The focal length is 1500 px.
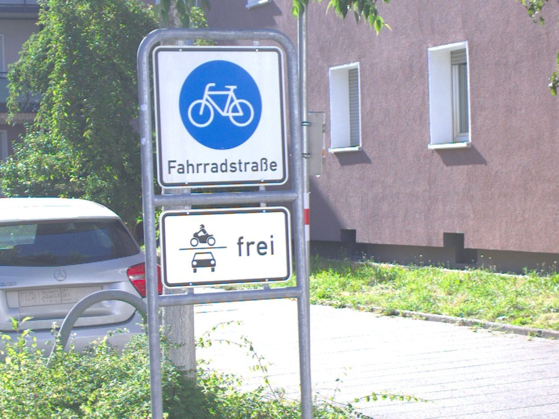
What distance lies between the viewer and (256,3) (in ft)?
90.8

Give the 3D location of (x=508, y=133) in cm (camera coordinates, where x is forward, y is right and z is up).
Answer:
(1978, 300, 99)

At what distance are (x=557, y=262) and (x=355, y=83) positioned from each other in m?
6.31

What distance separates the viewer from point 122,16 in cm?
2608

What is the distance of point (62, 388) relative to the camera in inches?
297

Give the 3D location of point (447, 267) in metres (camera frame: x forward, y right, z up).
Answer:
(19.81, 2.21, -0.75)

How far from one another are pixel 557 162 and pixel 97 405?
12046mm

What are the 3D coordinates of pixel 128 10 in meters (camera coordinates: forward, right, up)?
(26.83, -2.70, 3.54)

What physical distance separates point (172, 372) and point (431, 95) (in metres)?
15.2

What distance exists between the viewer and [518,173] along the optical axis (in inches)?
770

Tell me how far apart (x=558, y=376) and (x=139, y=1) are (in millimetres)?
17330

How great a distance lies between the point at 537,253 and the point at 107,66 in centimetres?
946

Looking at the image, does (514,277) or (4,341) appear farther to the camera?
(514,277)

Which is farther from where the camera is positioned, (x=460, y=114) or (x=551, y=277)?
(x=460, y=114)

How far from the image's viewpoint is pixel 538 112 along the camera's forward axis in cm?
1909

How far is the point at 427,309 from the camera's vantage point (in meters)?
15.3

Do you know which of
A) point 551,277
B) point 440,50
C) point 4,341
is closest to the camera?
point 4,341

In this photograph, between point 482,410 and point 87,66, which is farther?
point 87,66

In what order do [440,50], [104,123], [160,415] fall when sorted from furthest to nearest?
[104,123] → [440,50] → [160,415]

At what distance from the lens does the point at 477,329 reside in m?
13.9

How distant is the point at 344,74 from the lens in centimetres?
2426

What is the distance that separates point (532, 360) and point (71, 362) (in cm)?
485

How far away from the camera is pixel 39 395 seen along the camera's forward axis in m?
7.56
